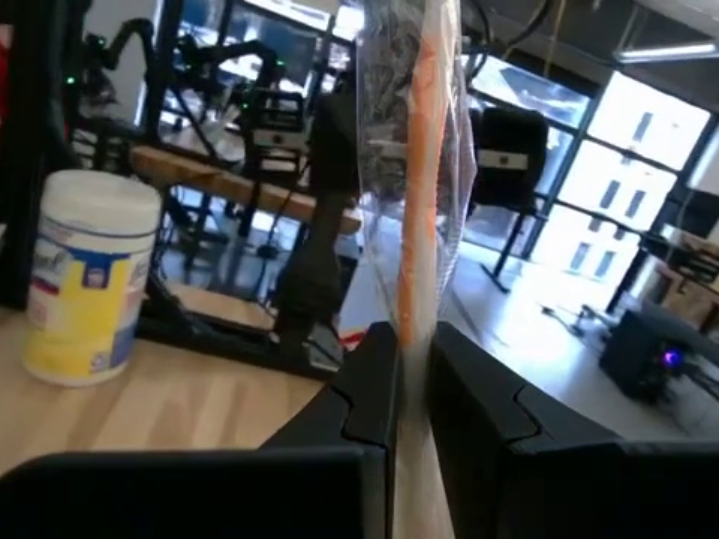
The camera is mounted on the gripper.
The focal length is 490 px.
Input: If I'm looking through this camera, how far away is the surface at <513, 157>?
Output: 325 millimetres
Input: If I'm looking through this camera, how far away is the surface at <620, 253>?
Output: 4759 millimetres
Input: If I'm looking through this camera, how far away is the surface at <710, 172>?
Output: 4401 millimetres
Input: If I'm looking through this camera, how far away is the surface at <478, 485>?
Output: 72 millimetres
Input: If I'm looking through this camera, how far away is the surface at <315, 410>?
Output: 67 millimetres
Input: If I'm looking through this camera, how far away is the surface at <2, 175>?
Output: 550 millimetres
